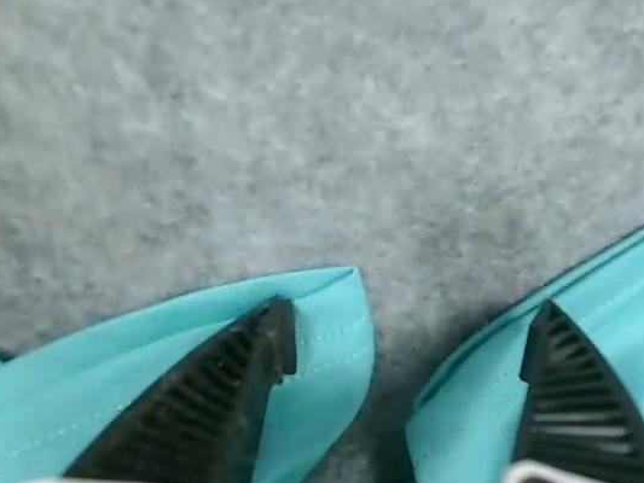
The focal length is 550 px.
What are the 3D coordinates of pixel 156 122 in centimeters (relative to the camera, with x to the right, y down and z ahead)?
(-3.3, -2.4, 11.1)

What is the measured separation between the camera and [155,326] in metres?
0.127

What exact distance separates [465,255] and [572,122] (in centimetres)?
3.8

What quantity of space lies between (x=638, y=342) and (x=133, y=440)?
0.408 feet

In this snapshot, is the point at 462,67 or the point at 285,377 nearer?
the point at 462,67

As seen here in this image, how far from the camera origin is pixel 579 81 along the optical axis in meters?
0.118

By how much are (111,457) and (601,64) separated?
0.394ft

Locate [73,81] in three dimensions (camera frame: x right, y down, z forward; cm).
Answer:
(-4.8, -3.1, 10.6)

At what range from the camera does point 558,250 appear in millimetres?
135

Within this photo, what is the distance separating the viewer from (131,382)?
12.6 centimetres

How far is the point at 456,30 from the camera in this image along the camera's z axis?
0.362 ft

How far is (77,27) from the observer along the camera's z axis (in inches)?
4.01

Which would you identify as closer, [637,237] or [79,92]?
[79,92]

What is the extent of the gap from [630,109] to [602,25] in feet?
0.067

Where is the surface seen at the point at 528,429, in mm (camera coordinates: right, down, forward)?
(34, 31, 91)

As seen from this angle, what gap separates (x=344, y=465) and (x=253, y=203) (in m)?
0.084

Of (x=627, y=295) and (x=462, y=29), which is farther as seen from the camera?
(x=627, y=295)

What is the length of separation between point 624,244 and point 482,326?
1.57 inches

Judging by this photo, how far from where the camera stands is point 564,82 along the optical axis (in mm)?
118

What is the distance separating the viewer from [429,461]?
0.142m

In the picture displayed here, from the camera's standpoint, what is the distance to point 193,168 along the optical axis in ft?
0.379
